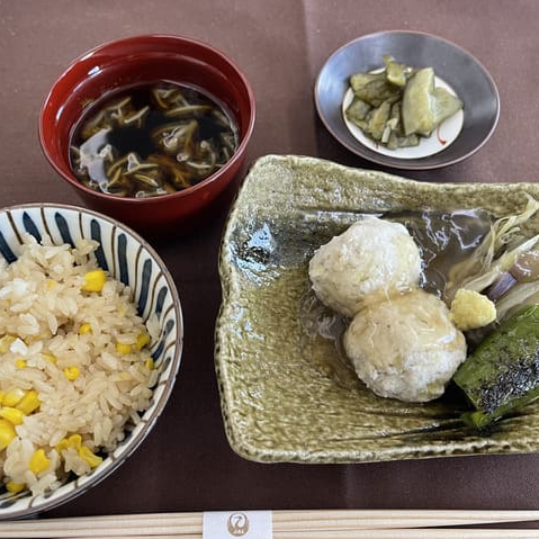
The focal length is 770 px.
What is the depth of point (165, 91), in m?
0.33
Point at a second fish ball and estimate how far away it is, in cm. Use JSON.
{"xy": [405, 347], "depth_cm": 27.0}
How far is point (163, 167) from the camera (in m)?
0.32
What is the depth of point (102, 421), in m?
0.26
